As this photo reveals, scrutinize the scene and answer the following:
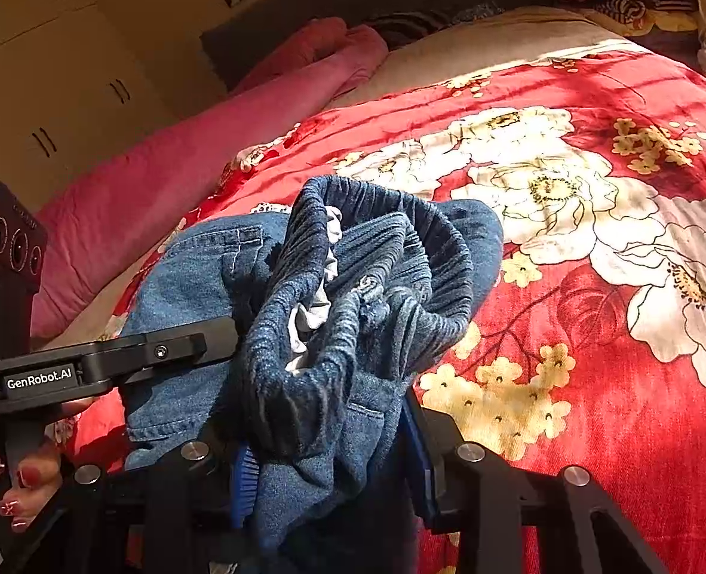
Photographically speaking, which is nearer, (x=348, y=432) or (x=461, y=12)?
(x=348, y=432)

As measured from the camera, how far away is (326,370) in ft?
0.277

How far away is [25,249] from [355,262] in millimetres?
177

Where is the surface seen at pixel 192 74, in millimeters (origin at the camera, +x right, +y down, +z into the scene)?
(-1209, -1644, 2272)

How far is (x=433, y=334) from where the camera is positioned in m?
0.101

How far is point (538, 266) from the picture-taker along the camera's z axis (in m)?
0.205

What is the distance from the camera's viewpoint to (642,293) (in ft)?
0.520

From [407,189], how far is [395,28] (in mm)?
1486

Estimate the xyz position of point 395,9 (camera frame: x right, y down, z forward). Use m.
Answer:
(0.240, -1.425, 1.485)

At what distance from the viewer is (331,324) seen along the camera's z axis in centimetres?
9.5

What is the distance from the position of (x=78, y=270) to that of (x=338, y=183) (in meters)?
0.718

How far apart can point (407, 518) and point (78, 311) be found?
2.599 ft

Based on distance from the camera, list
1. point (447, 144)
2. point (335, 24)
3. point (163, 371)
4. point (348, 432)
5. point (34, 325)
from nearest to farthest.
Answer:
point (348, 432)
point (163, 371)
point (447, 144)
point (34, 325)
point (335, 24)

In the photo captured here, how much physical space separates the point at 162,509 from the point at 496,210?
28.4 cm

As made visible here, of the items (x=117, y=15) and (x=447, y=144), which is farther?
(x=117, y=15)

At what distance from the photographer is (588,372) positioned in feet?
0.495

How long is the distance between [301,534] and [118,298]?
0.605m

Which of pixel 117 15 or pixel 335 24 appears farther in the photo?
pixel 117 15

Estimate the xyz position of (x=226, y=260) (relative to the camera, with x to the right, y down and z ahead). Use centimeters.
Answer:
(-5.7, -1.2, 15.9)

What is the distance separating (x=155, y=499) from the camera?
5.7 centimetres

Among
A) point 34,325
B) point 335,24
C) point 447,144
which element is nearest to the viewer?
point 447,144

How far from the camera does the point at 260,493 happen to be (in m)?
0.082

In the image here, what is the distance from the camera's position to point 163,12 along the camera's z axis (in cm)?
191.3
